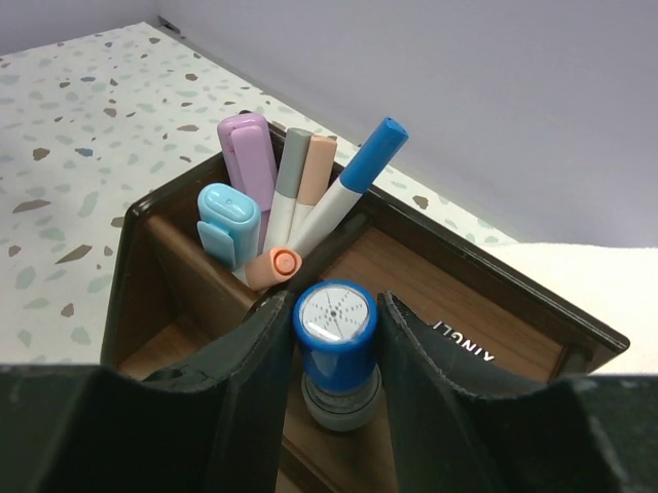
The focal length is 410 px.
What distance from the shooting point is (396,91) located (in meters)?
0.42

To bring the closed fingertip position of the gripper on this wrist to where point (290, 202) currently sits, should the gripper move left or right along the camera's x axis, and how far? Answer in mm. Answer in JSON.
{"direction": "left", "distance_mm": 20}

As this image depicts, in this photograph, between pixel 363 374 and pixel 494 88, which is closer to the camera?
pixel 363 374

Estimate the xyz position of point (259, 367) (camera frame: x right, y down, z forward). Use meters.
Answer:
(-0.017, 0.025, 0.088)

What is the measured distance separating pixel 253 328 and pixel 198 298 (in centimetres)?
9.3

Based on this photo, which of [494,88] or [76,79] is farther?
[76,79]

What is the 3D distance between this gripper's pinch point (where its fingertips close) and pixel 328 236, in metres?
0.04

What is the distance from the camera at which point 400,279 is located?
0.17 m

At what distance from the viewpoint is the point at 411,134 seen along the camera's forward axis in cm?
43.8

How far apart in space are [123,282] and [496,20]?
0.34m

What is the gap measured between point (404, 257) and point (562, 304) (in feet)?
0.21

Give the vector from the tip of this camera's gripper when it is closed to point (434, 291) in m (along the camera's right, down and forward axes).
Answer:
(0.041, -0.002, 0.017)

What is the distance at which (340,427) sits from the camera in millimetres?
158

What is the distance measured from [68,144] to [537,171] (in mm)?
453

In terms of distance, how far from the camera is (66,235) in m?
0.32

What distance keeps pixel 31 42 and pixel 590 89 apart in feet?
2.12

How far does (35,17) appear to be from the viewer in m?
0.52

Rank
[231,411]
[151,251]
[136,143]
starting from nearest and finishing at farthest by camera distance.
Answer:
1. [231,411]
2. [151,251]
3. [136,143]

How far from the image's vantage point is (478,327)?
6.21 inches

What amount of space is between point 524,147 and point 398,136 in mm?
267

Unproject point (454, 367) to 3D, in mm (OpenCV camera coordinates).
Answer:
(23, 23, 80)

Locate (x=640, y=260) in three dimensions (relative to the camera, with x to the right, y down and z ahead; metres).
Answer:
(0.251, 0.006, 0.331)

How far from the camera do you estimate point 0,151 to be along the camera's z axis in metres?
0.38

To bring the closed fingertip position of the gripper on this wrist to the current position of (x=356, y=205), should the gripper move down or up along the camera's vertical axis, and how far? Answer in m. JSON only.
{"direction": "up", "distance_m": 0.039}

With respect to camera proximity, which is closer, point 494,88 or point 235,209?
point 235,209

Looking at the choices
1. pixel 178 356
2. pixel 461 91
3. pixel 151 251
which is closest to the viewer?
pixel 151 251

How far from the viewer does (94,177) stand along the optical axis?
370 mm
